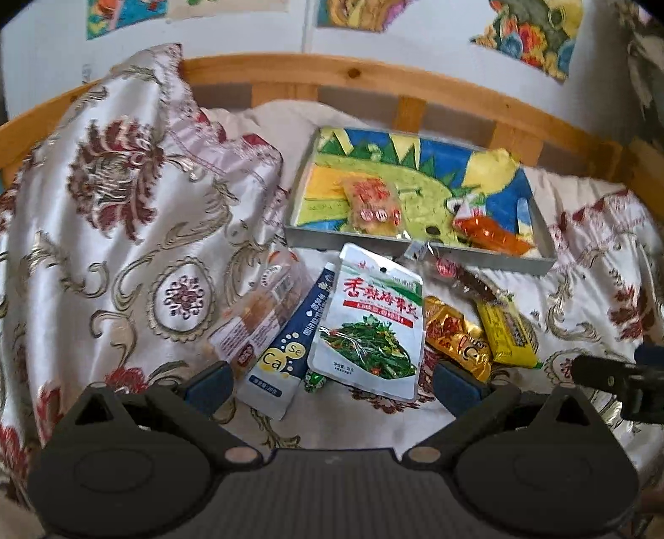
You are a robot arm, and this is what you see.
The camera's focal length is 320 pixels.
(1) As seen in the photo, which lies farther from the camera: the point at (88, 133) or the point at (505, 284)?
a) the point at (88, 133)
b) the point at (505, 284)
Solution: b) the point at (505, 284)
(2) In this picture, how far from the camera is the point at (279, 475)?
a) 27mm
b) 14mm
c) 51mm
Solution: c) 51mm
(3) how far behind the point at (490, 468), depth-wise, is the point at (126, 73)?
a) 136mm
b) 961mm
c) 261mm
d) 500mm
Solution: c) 261mm
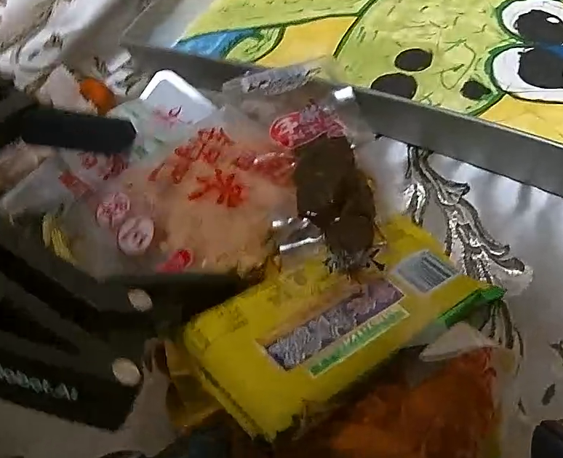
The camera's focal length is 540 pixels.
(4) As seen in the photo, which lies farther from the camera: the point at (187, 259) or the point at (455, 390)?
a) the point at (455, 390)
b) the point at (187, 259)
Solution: b) the point at (187, 259)
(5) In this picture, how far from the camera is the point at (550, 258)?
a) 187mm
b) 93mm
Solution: a) 187mm
